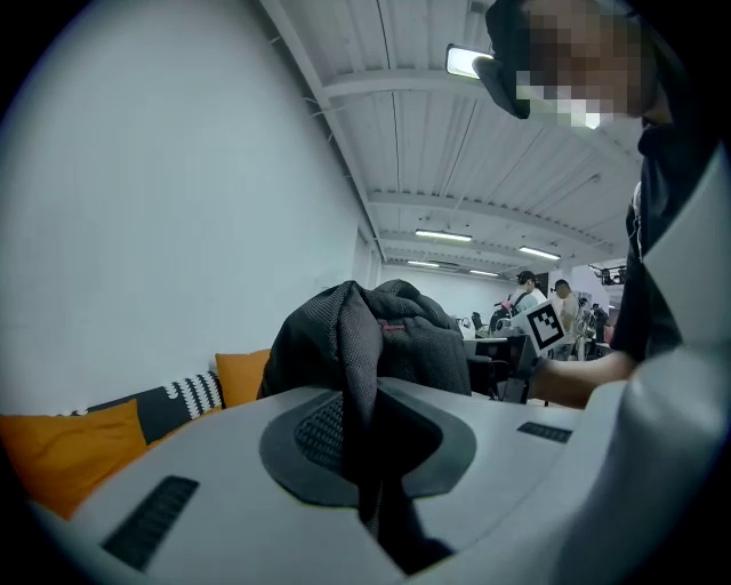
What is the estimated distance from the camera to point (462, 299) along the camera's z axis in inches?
149.07

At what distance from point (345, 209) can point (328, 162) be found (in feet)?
2.089

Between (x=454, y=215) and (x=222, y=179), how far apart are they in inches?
119.80

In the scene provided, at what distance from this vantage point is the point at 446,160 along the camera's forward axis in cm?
154.9

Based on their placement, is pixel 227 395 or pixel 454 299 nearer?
pixel 227 395

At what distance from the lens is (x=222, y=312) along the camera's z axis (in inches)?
26.59

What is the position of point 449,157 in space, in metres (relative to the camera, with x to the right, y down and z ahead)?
(0.935, -1.487, 1.483)

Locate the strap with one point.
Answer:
[363, 400]

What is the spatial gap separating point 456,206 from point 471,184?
41.8 cm

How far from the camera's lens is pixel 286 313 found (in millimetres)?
1165

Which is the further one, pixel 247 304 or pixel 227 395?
pixel 247 304

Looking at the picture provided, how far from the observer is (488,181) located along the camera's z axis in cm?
164.9

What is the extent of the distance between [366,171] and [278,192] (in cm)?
155.4

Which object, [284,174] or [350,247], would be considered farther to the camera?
[350,247]

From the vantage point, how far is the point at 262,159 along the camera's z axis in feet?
2.367

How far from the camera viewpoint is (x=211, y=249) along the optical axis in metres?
0.589

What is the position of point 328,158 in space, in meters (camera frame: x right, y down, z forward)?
(-0.343, -1.308, 1.407)

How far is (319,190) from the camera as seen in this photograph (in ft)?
4.504
